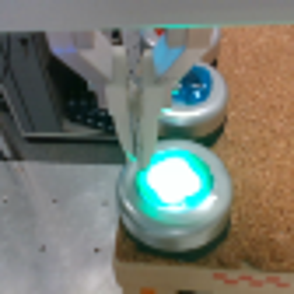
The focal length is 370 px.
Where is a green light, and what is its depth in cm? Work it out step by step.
Pixel: (176, 176)
Endpoints: (138, 178), (211, 178)
Apparent size = 211 - 138 = 73 px
Physical size ~ 4.2 cm
Distance = focal length * physical size / apparent size = 370 * 4.2 / 73 = 21.3 cm
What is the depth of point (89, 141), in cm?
187.6
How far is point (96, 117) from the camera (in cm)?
181.1
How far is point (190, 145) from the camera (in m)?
0.23
